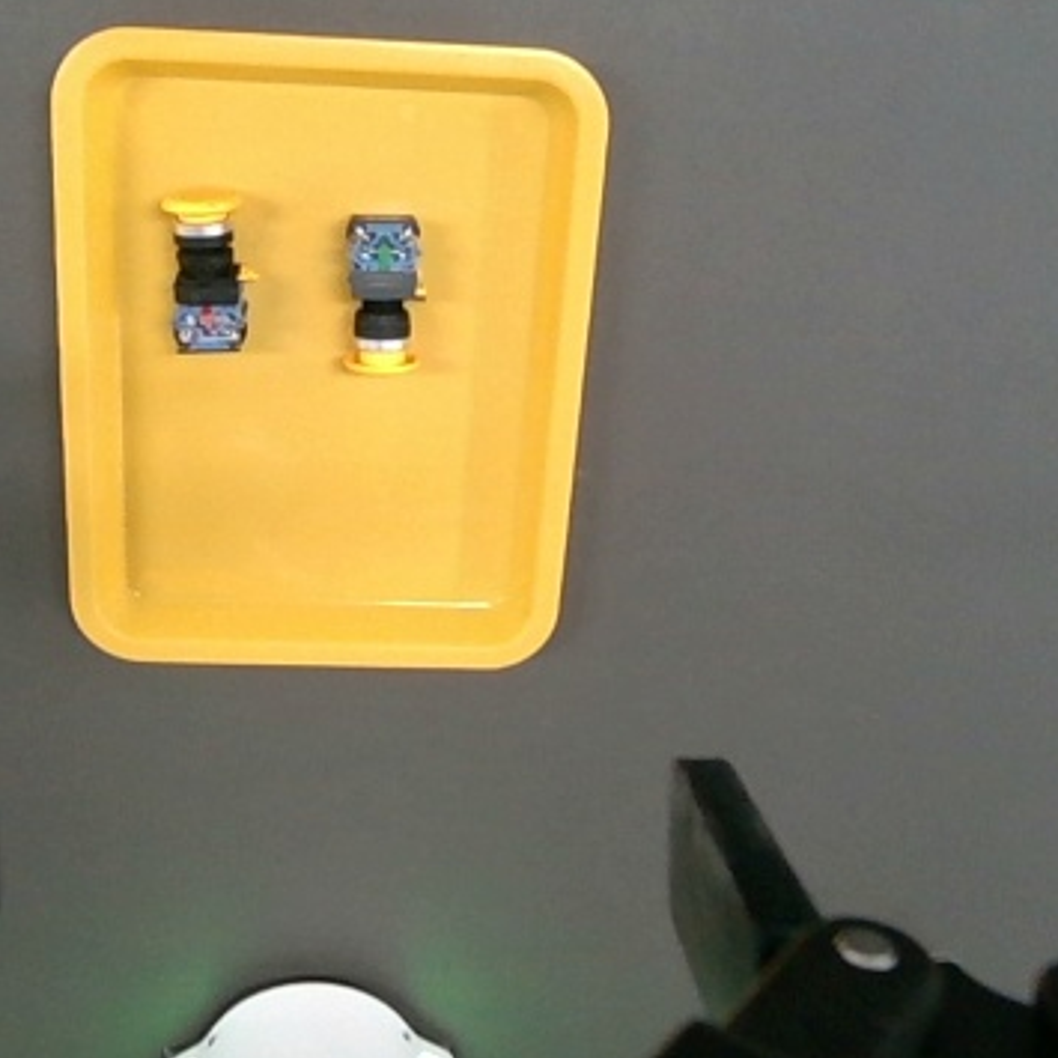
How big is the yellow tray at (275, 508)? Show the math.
Physical size ≈ 33.5 cm
Edge pixels: (311, 662), (333, 40)
Size in the image = √((333 - 311)² + (662 - 40)²) = 622 px
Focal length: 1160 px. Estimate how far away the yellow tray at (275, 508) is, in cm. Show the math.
Distance from the camera = focal length · physical size / size in the image = 1160 · 33.5 / 622 = 62.5 cm
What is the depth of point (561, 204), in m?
0.582
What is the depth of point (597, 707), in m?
0.690
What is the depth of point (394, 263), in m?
0.571
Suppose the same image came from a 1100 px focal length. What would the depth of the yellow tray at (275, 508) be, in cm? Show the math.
Distance from the camera = focal length · physical size / size in the image = 1100 · 33.5 / 622 = 59.2 cm
